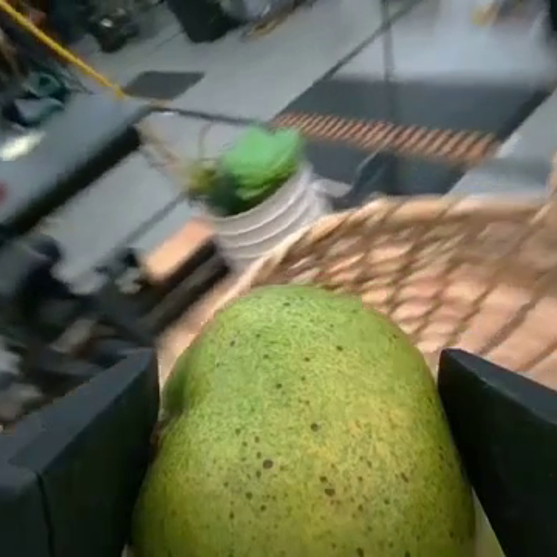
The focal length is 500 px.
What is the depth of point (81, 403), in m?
0.077
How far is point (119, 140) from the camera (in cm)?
86.8
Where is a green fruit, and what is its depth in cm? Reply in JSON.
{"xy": [305, 469], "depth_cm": 7.6}
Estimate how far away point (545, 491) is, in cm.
7.5
